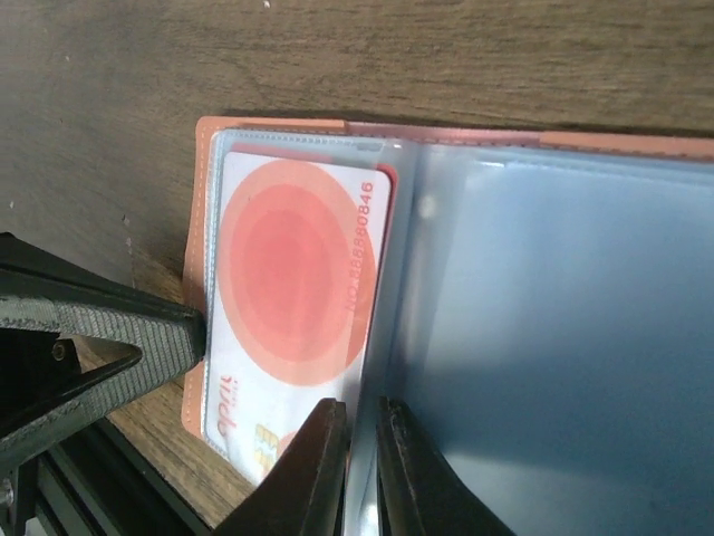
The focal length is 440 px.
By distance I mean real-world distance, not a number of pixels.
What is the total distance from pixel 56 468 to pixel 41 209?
141mm

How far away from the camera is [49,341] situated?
0.487 feet

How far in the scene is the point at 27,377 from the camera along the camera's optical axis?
0.138 m

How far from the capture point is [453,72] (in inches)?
3.55

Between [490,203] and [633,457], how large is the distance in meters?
0.049

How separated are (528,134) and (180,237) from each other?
0.119 meters

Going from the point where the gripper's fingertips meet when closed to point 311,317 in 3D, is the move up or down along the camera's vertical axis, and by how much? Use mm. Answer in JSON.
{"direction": "up", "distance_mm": 23}

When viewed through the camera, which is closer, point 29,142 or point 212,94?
point 212,94

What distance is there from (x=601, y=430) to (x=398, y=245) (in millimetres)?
49

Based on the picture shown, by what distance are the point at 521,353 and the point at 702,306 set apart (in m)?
0.028

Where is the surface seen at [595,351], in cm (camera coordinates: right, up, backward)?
(4.1, -1.4, -7.3)

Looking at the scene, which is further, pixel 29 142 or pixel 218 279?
pixel 29 142

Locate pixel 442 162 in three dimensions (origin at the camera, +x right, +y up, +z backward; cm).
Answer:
(1.7, 2.1, -8.7)

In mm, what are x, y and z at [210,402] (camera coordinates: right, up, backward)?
(-43, -40, -130)

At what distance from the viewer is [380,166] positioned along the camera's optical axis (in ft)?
0.283

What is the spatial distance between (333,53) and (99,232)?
14.0 centimetres

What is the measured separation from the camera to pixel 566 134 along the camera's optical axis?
78 mm

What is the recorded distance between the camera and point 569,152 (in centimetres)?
7.6

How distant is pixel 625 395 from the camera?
7.1 centimetres

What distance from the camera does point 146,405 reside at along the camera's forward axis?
0.174m

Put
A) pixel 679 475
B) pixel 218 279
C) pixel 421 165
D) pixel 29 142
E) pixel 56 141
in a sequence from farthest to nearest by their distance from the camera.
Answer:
pixel 29 142 > pixel 56 141 > pixel 218 279 > pixel 421 165 > pixel 679 475

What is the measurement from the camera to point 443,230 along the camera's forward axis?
8.7 cm

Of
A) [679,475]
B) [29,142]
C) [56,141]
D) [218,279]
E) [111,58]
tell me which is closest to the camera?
[679,475]

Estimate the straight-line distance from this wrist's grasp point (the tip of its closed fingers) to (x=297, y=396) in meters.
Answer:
0.019

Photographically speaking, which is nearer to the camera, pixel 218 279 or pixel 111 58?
pixel 218 279

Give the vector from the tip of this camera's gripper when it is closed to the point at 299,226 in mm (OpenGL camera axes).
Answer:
(-14, 44, -4)

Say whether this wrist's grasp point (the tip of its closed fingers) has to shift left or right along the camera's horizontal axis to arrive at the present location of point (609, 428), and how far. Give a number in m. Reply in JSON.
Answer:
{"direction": "right", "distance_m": 0.041}
